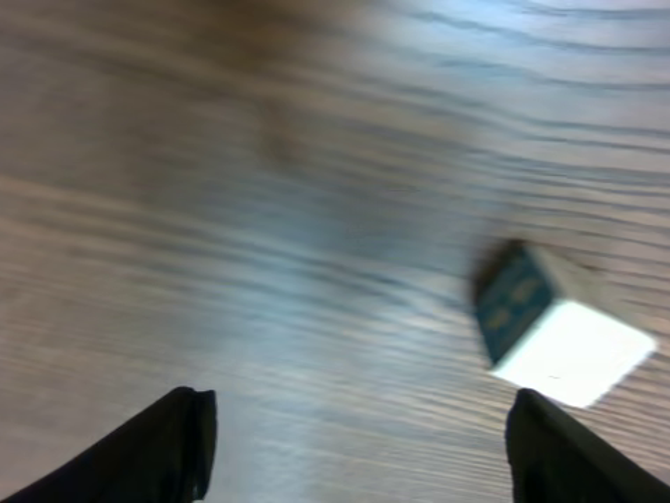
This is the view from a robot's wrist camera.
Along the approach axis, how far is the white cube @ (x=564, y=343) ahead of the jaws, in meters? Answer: In the gripper's forward direction, the gap from the tips to the white cube @ (x=564, y=343) measures 0.021 meters.
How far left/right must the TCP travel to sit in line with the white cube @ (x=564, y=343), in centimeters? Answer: To be in line with the white cube @ (x=564, y=343), the fingertips should slide 5.6 centimeters to the right.
